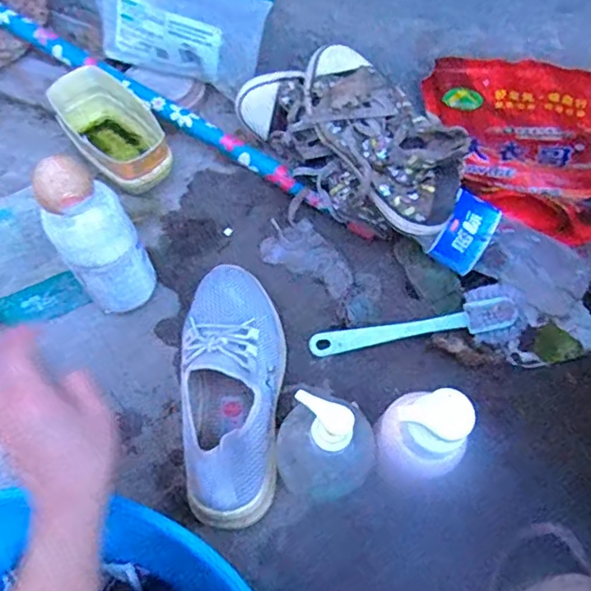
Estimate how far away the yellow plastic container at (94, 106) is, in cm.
63.3
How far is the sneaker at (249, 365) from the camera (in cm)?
50.3
